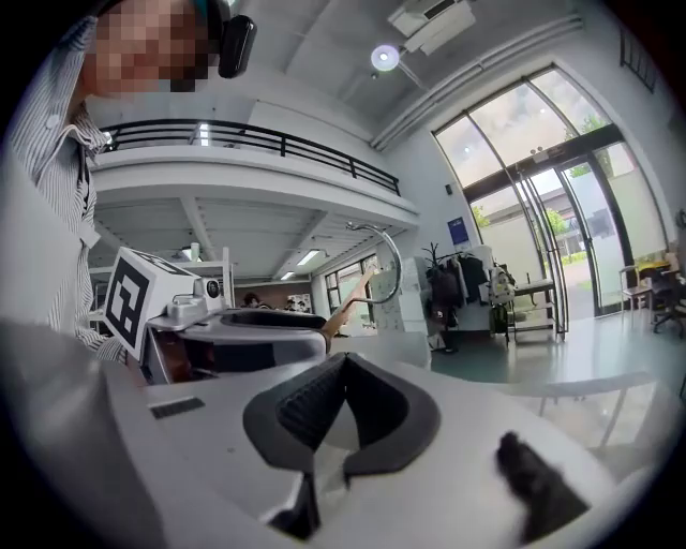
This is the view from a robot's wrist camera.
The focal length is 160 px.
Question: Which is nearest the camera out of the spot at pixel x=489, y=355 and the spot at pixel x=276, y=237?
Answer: The spot at pixel x=489, y=355 sits closer.

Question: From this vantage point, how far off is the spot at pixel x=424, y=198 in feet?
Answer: Maybe 9.8 ft.

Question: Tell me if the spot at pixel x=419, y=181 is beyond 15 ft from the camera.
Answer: nope

